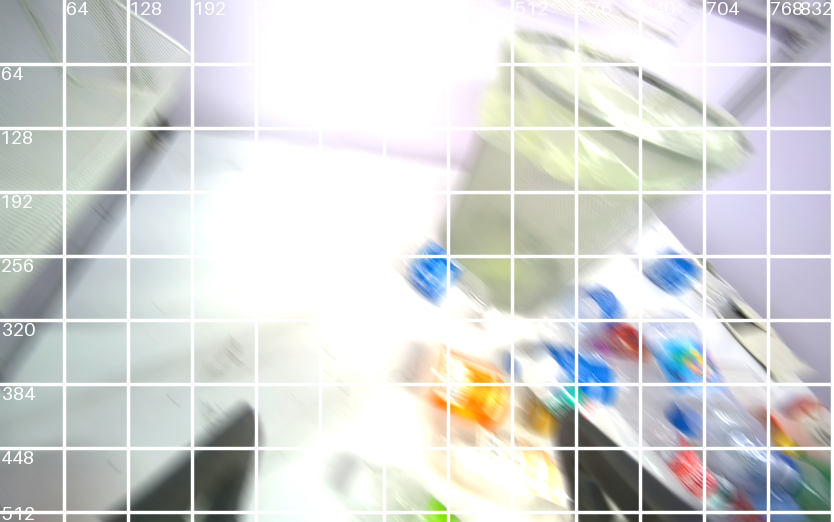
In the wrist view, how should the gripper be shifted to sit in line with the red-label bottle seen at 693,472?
Right 30.6 cm, down 24.4 cm

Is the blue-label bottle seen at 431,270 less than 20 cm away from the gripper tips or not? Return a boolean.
False

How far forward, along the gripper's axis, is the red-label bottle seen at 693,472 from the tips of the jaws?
11.7 cm

